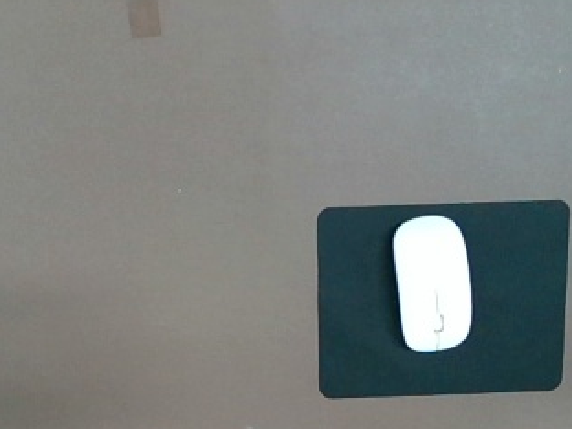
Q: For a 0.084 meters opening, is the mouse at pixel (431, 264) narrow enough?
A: Yes
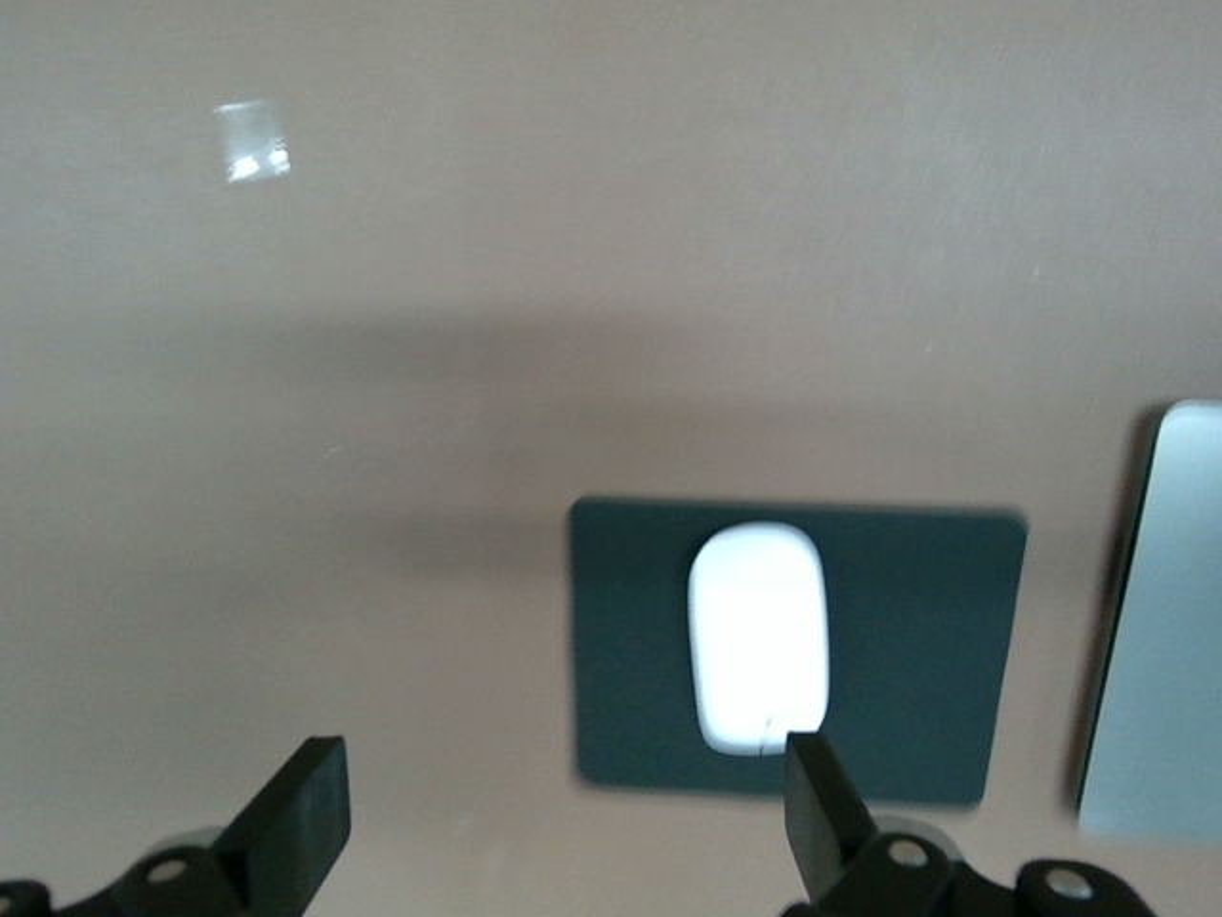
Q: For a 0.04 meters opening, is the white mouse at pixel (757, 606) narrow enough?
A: No
